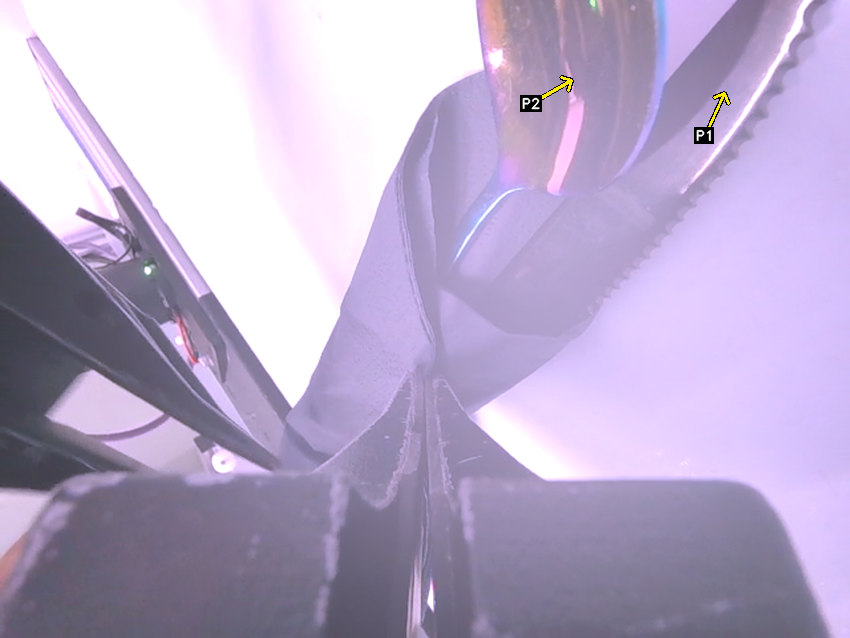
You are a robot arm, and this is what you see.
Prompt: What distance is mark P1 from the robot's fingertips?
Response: Approximately 10.1 cm

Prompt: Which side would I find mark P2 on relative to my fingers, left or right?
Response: Right

